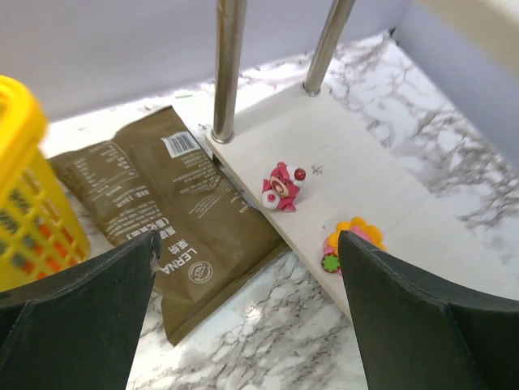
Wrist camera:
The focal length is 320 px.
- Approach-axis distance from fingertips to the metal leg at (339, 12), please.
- 29.9 centimetres.
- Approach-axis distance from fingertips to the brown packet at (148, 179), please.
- 18.5 centimetres.
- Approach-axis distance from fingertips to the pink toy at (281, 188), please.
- 14.7 centimetres.
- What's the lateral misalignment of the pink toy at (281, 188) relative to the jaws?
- Right 2.8 centimetres.
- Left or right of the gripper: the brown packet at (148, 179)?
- Left.
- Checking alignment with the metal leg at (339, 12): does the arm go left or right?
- Right.
